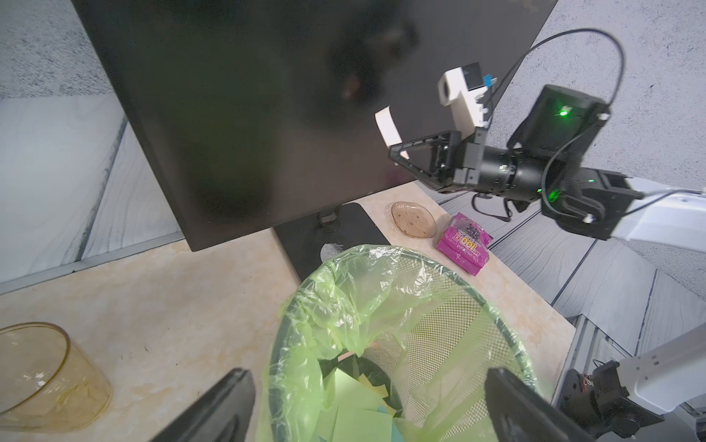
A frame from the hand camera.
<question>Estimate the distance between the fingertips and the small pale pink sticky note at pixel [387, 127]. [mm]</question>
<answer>311mm.</answer>
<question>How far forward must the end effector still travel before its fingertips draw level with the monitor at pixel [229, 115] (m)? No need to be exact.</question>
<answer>0.19m.</answer>
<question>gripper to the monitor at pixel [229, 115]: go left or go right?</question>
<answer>Left.</answer>
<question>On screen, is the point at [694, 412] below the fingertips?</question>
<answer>Yes.</answer>
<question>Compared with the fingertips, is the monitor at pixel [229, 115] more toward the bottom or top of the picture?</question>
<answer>Top.</answer>
